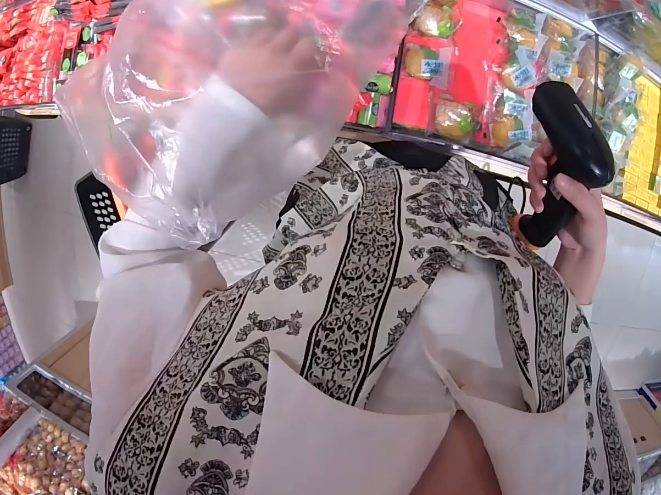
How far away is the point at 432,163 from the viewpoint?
357 mm

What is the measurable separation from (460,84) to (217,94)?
0.339 m

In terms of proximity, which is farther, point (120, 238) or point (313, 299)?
point (120, 238)

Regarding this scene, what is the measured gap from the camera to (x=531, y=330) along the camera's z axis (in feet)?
0.558

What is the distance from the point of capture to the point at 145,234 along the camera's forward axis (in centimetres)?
29.7

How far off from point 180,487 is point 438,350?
0.529 feet

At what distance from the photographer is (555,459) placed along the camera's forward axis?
126mm

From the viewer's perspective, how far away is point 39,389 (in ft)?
3.168

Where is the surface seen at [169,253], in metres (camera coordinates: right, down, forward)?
(-0.154, 0.007, 0.297)

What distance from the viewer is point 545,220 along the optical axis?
0.283 metres

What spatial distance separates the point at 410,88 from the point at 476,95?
0.322ft

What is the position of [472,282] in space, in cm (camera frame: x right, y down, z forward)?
(8.8, 2.2, 19.7)

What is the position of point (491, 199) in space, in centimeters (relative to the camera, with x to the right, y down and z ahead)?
(18.5, -5.4, 35.5)

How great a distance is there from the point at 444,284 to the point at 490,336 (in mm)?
44

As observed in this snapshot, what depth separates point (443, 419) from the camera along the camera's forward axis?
0.478 feet

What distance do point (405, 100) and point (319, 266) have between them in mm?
336

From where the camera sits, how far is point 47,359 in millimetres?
1039

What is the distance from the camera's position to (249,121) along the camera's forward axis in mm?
274

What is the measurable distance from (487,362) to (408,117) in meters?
0.368
